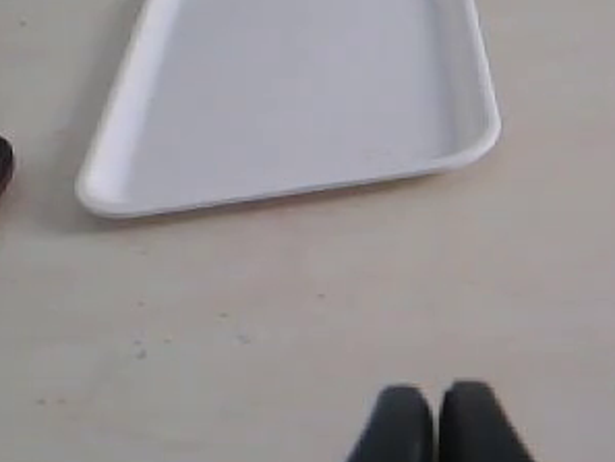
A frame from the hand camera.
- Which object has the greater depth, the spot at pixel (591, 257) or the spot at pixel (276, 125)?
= spot at pixel (276, 125)
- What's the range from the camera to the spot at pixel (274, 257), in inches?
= 16.9
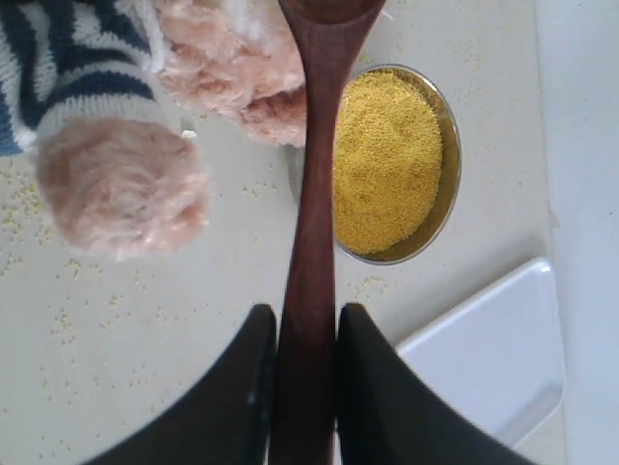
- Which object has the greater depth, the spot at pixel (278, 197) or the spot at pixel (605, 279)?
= spot at pixel (605, 279)
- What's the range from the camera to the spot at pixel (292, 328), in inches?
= 4.0
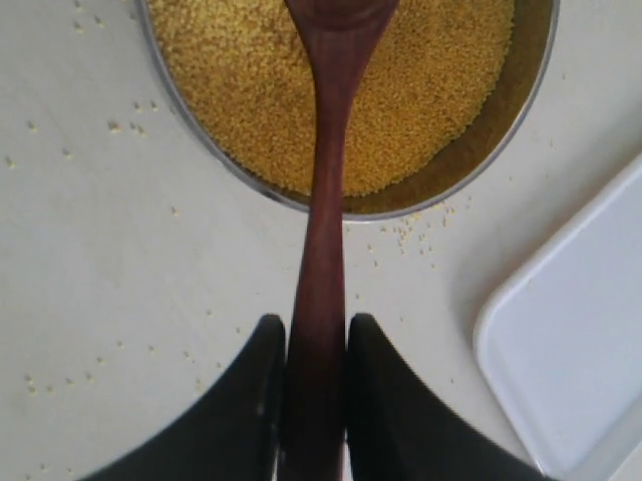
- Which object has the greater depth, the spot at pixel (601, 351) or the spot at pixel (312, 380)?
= spot at pixel (601, 351)
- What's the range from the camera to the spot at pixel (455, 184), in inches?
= 6.7
